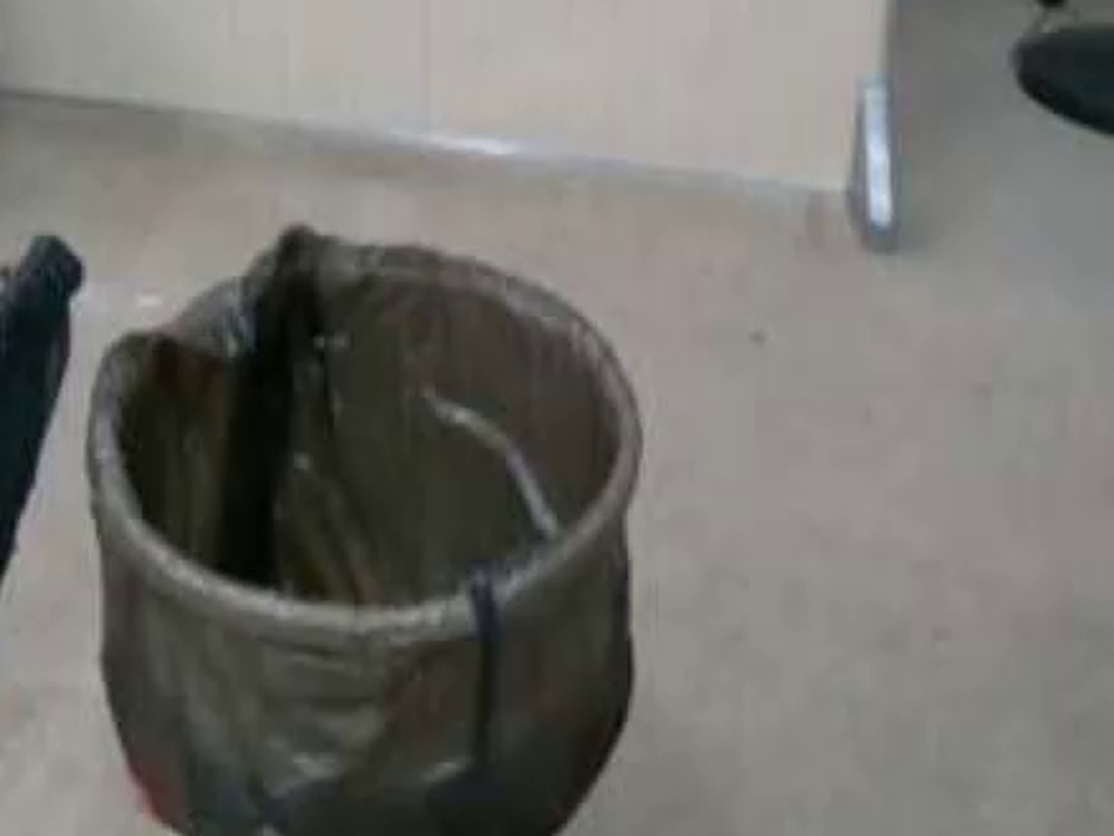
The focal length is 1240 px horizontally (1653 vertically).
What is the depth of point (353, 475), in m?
0.687
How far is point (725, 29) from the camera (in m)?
1.440
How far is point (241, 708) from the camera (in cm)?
48.3
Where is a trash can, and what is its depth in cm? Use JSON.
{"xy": [368, 459], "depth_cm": 68.8}
